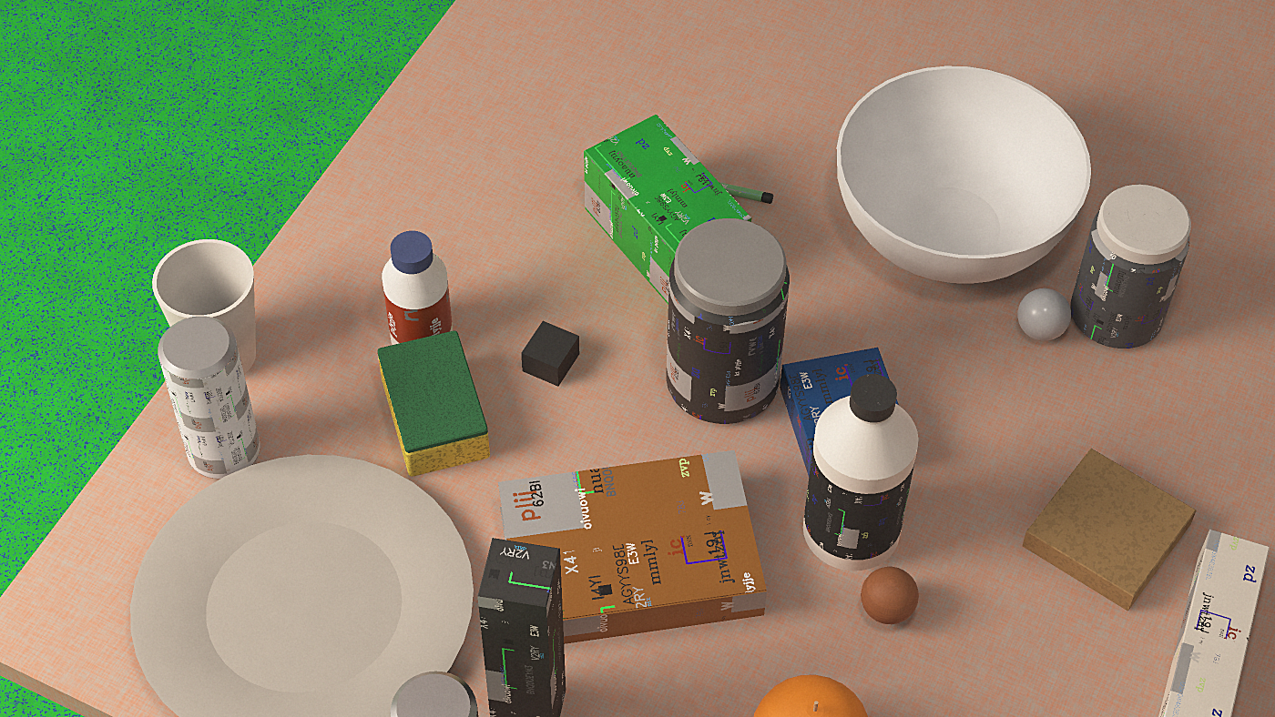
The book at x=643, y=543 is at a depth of 1.53 metres.
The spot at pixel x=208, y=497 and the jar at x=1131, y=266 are 0.68 metres apart.
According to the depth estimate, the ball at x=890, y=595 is 1.50 metres from the camera.
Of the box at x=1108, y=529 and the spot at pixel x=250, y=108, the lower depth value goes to the box at x=1108, y=529.
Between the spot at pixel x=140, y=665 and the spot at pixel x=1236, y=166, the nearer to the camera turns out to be the spot at pixel x=140, y=665.
